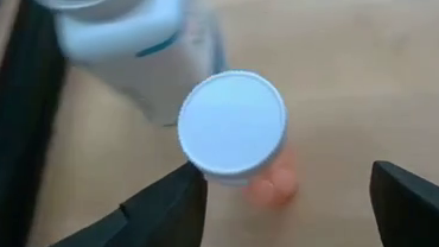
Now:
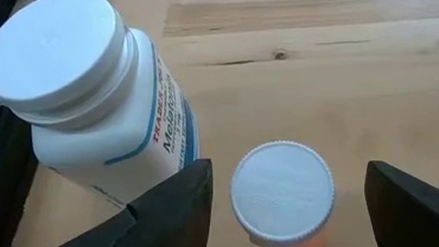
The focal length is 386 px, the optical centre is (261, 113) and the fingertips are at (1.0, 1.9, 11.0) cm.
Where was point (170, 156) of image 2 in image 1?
[200, 52]
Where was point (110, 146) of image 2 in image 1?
[141, 36]
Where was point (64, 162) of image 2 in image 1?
[94, 53]
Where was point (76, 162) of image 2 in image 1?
[106, 53]
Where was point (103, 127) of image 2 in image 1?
[132, 16]
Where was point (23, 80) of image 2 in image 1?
out of view
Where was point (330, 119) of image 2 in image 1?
[362, 24]
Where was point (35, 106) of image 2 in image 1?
out of view
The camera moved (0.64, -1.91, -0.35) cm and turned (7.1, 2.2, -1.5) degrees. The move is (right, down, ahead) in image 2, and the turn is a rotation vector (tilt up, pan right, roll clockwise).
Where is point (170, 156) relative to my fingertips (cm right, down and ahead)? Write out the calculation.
Match in image 1: (200, 52)
Lens distortion: small
Corrected for the turn = (200, 52) rotated by (-7.1, -2.2, 1.5) degrees = (187, 98)
Parallax in y = 98 − 156 = -58 px
Pixels from centre = 98 − 113 = -15 px
Depth = (focal length × move down − pixels from centre × move ahead) / parallax = (386 × (-1.91) − (-15) × (-0.35)) / (-58) = (-737.26 − 5.25) / (-58) = -742.51 / (-58) = 12.8 cm
Right of the camera = (x − centre x) × depth / focal length = (170 − 261) × 12.8 / 386 = -3.0 cm
Down from the camera = (y − centre y) × depth / focal length = (156 − 113) × 12.8 / 386 = 1.4 cm
Offset = (right, down, depth) − fingertips = (-3.0, 1.4, 12.8) − (1.0, 1.9, 11.0) = (-4.0, -0.5, 1.8) cm
Would the fingertips close on that exact spot? no
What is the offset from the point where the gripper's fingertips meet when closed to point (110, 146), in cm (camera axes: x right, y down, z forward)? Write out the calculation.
Match in image 1: (141, 36)
Lens distortion: small
Corrected for the turn = (141, 36) rotated by (-7.1, -2.2, 1.5) degrees = (128, 81)
Parallax in y = 81 − 146 = -65 px
Pixels from centre = 81 − 113 = -32 px
Depth = (focal length × move down − pixels from centre × move ahead) / parallax = (386 × (-1.91) − (-32) × (-0.35)) / (-65) = (-737.26 − 11.2) / (-65) = -748.46 / (-65) = 11.5 cm
Right of the camera = (x − centre x) × depth / focal length = (110 − 261) × 11.5 / 386 = -4.5 cm
Down from the camera = (y − centre y) × depth / focal length = (146 − 113) × 11.5 / 386 = 1.0 cm
Offset = (right, down, depth) − fingertips = (-4.5, 1.0, 11.5) − (1.0, 1.9, 11.0) = (-5.5, -0.9, 0.5) cm
Would the fingertips close on that exact spot? no
